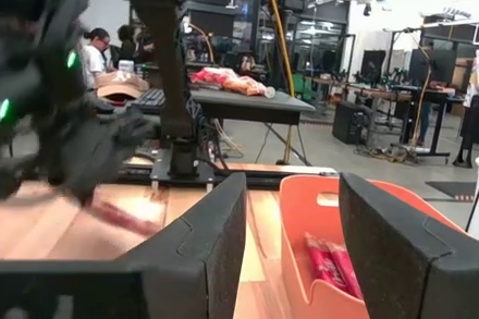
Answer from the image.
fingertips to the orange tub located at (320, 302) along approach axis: 10.5cm
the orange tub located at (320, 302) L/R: right
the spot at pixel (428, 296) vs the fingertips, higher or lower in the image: lower
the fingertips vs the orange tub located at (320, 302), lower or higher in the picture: higher
